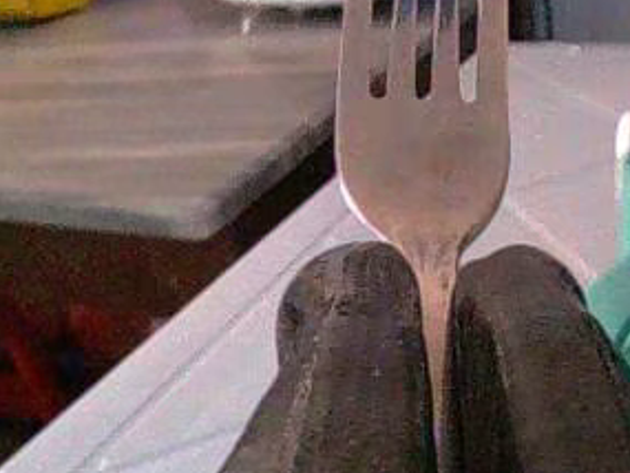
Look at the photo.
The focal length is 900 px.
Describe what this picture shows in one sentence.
A gripper with two dark fingers holds a metal fork upright above a pale surface, with a greyish tabletop or board to the left.
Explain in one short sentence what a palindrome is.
A palindrome is a word or phrase that reads the same forwards and backwards.
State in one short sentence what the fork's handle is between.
The fork's handle is between the two dark gripper fingers.
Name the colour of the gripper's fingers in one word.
Black
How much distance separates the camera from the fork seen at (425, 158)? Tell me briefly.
In camera coordinates, the fork seen at (425, 158) has a depth of 0.118m.
